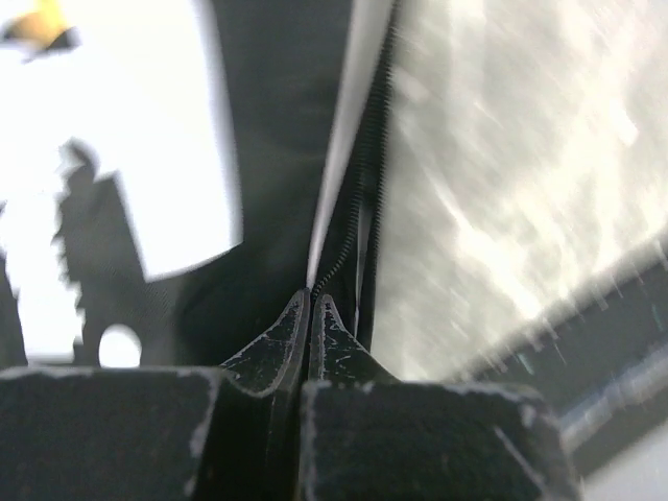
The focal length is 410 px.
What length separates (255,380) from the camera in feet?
0.241

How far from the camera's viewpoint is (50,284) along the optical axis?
0.153 metres

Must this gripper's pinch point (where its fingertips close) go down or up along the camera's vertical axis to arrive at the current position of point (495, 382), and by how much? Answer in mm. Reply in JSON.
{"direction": "down", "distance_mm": 48}

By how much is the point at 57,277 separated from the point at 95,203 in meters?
0.033

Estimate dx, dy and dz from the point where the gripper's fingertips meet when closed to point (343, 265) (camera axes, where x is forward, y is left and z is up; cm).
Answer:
(3.0, -1.1, 1.2)

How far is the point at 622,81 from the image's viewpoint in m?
0.179

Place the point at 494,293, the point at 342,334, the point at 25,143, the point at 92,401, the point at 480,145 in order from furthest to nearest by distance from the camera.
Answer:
1. the point at 494,293
2. the point at 480,145
3. the point at 25,143
4. the point at 342,334
5. the point at 92,401

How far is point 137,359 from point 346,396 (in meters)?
0.165

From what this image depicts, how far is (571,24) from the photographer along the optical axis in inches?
6.52

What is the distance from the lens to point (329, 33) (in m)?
0.147

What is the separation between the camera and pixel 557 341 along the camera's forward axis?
21.0 cm

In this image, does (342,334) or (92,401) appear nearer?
(92,401)

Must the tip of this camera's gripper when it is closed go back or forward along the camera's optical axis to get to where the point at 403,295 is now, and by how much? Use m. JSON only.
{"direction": "forward", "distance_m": 0.031}

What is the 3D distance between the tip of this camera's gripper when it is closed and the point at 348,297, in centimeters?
3.4

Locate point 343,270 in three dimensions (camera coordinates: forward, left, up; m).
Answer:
(0.180, -0.005, -0.008)

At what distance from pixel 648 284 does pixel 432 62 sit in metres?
0.169

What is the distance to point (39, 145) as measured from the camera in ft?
0.434

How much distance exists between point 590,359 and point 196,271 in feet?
0.680

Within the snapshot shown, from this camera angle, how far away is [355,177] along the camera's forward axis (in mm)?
169

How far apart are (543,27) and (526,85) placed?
0.88 inches

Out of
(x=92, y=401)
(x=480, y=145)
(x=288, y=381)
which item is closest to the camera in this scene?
(x=92, y=401)

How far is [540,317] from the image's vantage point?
20.4 centimetres

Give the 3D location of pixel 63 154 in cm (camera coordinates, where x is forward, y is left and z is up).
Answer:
(13.6, 9.1, 3.3)

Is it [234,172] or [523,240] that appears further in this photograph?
[523,240]

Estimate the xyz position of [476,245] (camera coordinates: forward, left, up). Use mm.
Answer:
(183, -65, 3)

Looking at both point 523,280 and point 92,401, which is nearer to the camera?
point 92,401

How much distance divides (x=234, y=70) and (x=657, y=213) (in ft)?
0.700
